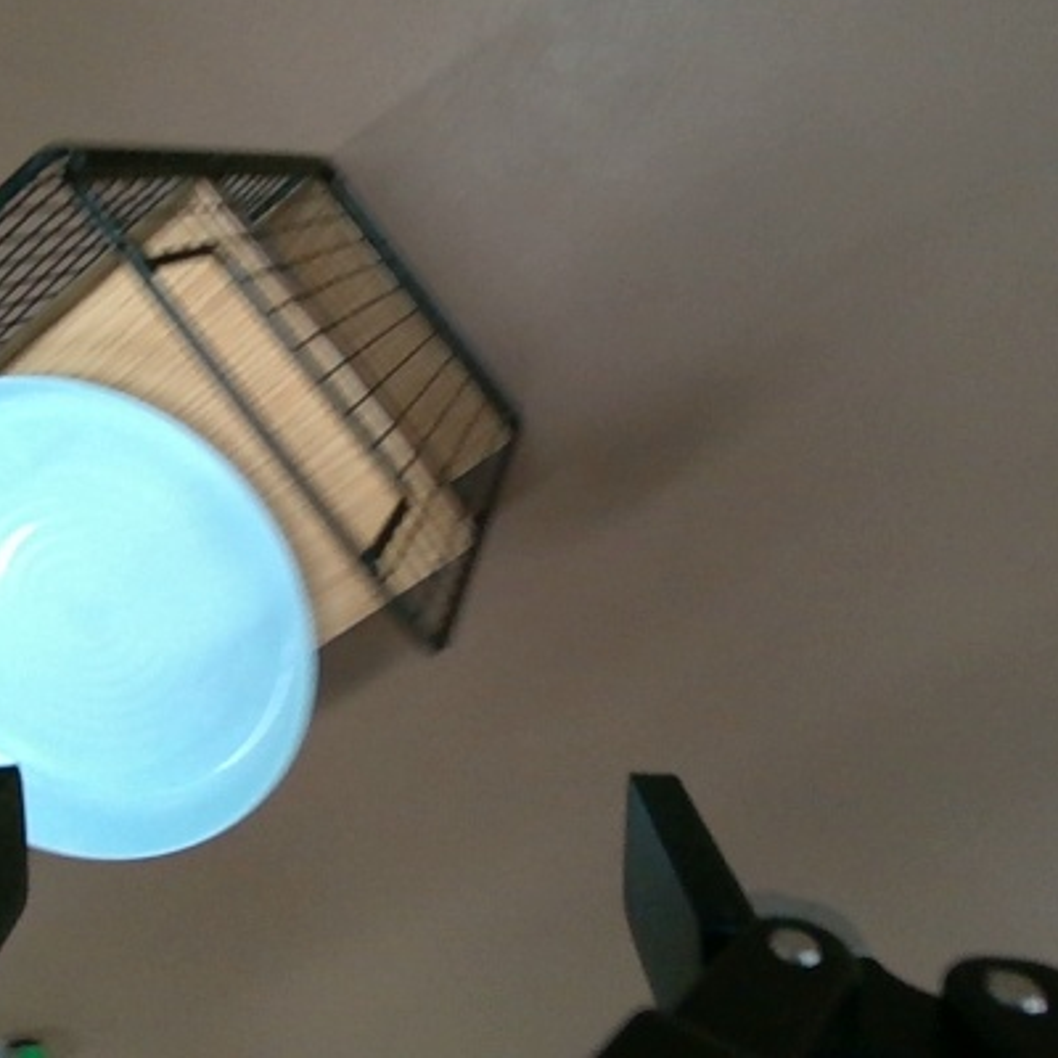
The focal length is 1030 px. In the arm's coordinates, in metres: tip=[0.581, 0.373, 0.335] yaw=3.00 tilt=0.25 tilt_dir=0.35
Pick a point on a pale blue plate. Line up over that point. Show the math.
Pale blue plate: pixel (70, 601)
Where the gripper would land: (528, 391)
Gap right in the picture ≈ -0.128 m
Gap up in the picture ≈ -0.032 m
Picture right, in the arm's axes = (cos(yaw), sin(yaw)) = (cos(3.00), sin(3.00)) = (-0.990, 0.141)
Picture up, in the arm's axes = (-sin(yaw), cos(yaw)) = (-0.141, -0.990)
Move = gap right × picture right + gap up × picture up = -0.128 × (-0.990, 0.141) + (-0.032) × (-0.141, -0.990) = (0.131, 0.014) m
New position = tip + move = (0.581, 0.373) + (0.131, 0.014) = (0.712, 0.387) m
Length of the move = √(0.131² + 0.014²) = 0.132 m
Already lined up (within 0.02 m)? 0.132 ≥ 0.02, so no
